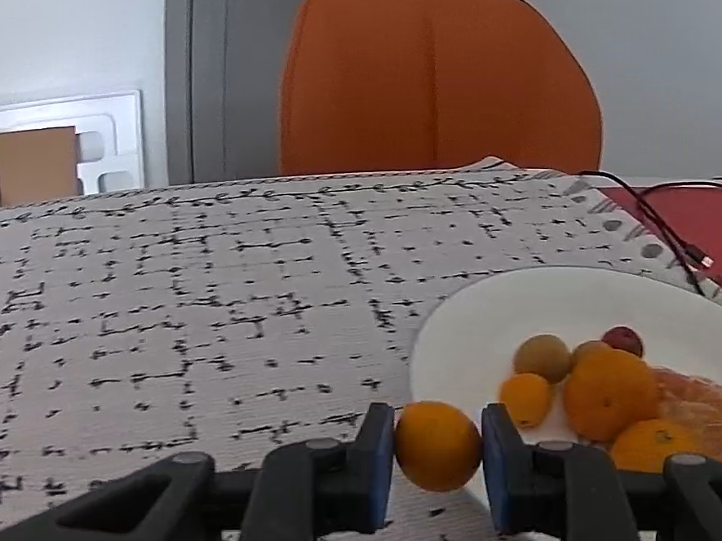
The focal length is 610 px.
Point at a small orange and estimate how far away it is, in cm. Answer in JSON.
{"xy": [526, 397], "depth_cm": 26.3}
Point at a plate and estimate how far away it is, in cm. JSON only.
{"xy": [467, 342], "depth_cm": 28.8}
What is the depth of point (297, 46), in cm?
65.6
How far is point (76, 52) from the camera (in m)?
1.332
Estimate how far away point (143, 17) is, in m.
1.371
